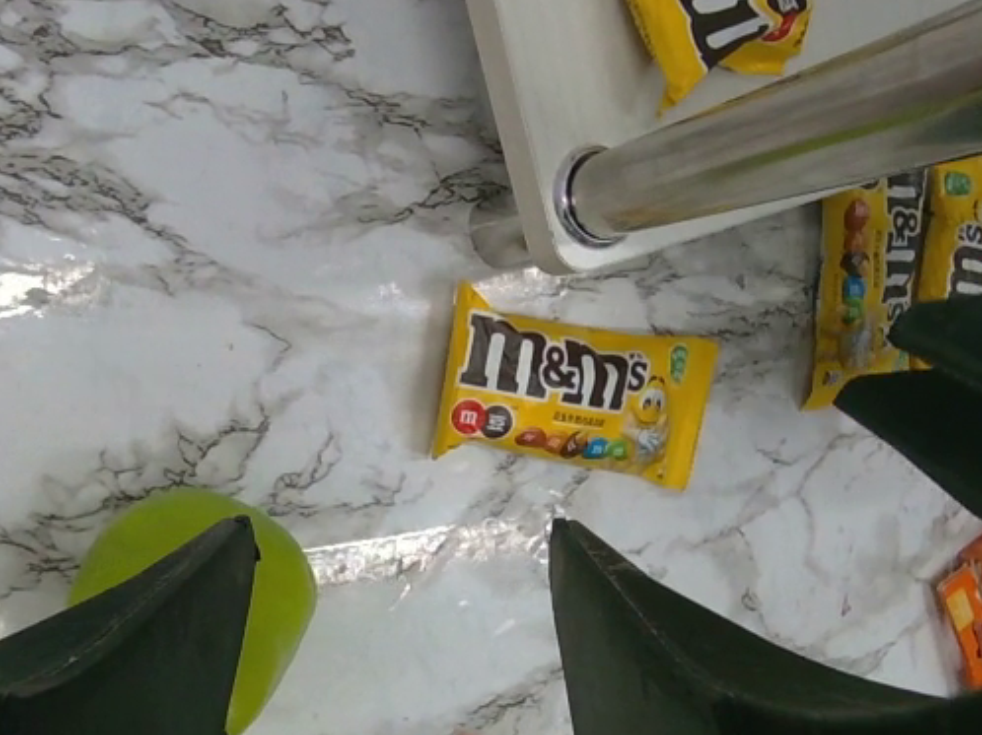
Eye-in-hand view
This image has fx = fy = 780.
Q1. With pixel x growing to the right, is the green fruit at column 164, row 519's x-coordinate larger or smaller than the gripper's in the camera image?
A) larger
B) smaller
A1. B) smaller

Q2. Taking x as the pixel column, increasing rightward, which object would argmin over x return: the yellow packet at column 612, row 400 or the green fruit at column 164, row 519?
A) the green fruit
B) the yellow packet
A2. A) the green fruit

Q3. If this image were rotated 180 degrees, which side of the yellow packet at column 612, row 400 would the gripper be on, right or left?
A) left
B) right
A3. B) right

